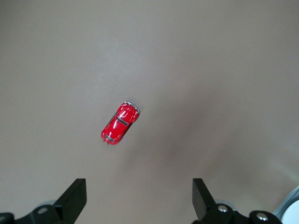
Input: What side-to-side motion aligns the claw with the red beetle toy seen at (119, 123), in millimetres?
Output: Left by 60 millimetres.
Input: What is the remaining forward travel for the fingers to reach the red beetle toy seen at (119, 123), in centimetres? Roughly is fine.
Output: Roughly 24 centimetres.
